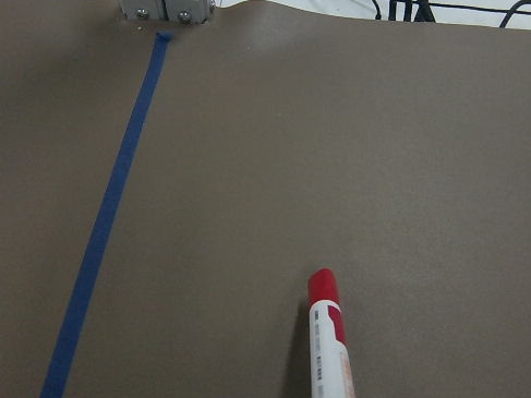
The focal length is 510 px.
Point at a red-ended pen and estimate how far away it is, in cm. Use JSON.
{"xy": [330, 370], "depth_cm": 18.5}
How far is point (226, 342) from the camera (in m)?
0.253
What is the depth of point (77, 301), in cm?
26.2
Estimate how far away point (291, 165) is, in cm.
32.7
